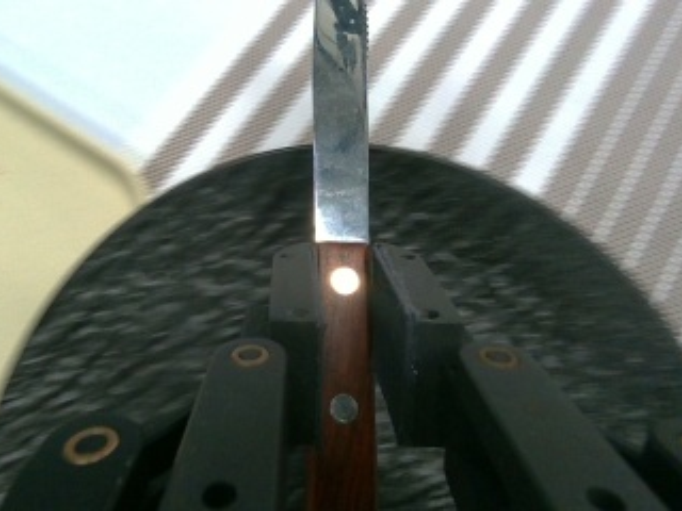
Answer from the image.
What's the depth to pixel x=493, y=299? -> 6.0 in
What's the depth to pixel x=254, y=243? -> 6.1 in
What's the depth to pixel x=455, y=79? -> 7.8 in
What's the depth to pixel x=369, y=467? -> 3.4 in
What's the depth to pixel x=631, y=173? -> 7.3 in
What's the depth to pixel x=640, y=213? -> 7.1 in
